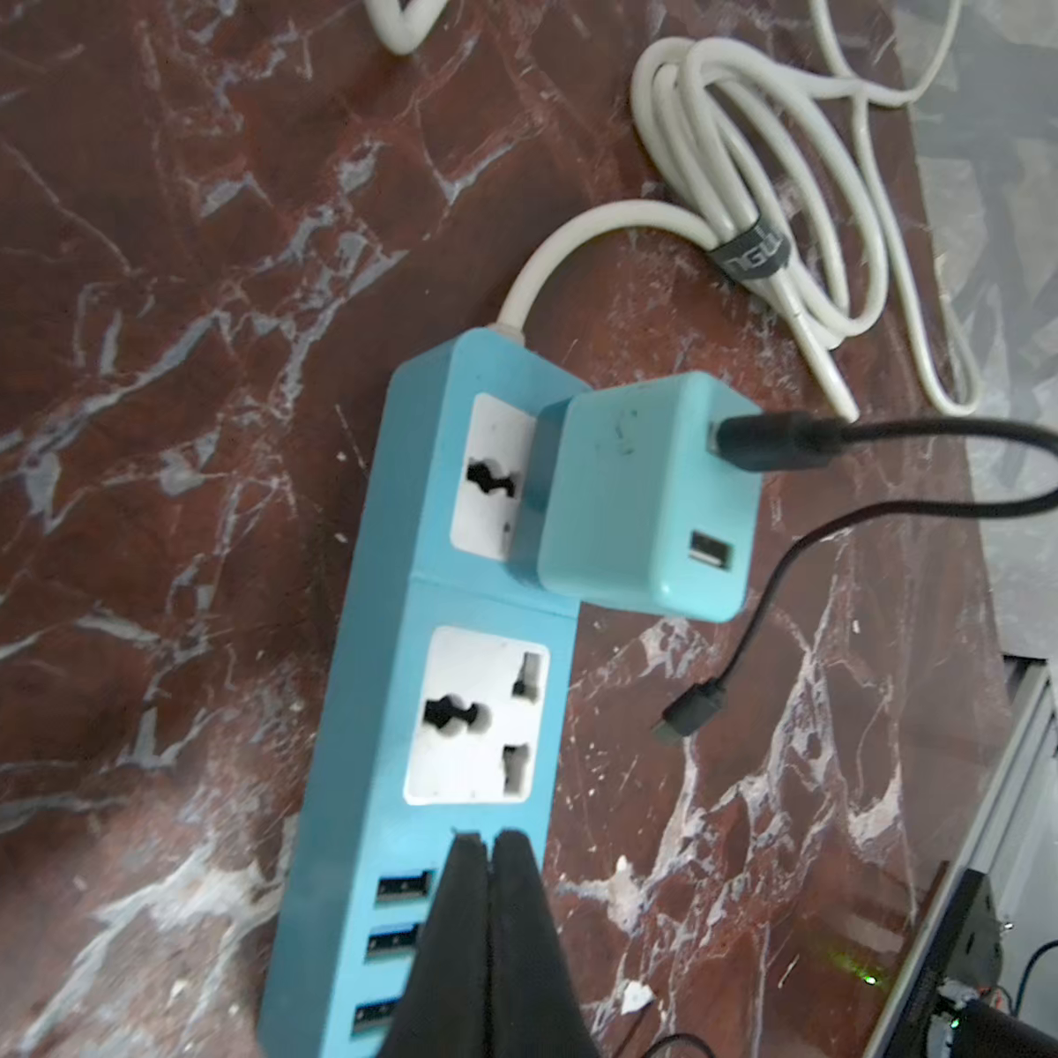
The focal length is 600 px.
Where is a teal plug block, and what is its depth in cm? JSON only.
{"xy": [639, 516], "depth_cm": 10.5}
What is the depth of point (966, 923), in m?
0.347
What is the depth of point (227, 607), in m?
0.130
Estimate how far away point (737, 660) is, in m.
0.231
